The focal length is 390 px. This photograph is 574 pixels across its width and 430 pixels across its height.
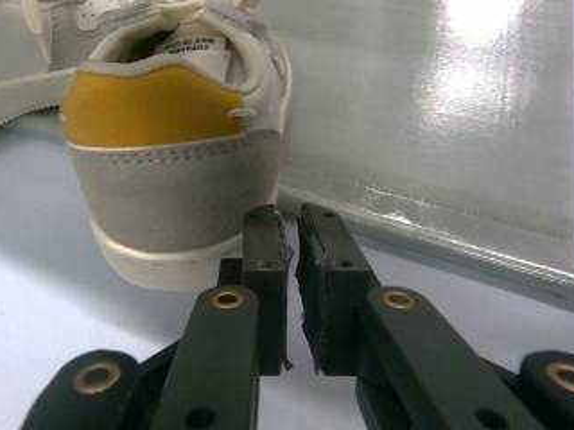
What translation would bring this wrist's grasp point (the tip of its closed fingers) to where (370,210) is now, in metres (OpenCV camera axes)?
(0.033, -0.008, 0.047)

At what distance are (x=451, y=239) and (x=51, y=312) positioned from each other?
0.15 metres

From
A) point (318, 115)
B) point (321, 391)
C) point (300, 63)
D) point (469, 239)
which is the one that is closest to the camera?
point (321, 391)

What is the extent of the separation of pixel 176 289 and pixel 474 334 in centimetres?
9.9

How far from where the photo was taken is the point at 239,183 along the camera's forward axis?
0.09 m

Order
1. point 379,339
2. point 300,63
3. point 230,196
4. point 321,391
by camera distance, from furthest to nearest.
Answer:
point 300,63 → point 321,391 → point 230,196 → point 379,339

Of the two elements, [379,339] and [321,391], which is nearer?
[379,339]

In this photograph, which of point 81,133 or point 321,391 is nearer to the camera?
point 81,133

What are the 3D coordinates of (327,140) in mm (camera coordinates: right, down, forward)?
(19, -35, 185)

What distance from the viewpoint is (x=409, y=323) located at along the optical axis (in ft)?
0.22

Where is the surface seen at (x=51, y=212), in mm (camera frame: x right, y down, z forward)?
(-105, -1, 165)

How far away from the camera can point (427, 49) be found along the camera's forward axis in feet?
0.73

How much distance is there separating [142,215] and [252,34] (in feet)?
0.17

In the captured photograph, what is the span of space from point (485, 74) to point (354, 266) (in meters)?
0.18

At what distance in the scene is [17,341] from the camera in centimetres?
13.3

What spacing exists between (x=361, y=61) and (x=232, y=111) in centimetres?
15.6

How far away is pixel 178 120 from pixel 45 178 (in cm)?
12.8

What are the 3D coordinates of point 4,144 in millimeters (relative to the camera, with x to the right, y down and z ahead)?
(-146, -37, 190)

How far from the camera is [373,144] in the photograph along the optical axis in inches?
7.22

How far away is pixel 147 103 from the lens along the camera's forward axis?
0.07 metres

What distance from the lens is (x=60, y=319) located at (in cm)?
13.8

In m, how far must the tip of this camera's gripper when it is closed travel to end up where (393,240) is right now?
0.06

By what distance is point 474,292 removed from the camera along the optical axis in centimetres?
14.3

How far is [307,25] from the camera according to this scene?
0.24 m

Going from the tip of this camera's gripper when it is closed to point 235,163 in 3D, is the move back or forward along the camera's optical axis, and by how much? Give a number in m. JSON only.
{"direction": "back", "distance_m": 0.031}

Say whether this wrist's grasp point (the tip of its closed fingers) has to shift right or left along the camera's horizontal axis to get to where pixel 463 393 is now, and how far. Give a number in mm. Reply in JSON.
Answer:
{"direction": "right", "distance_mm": 23}
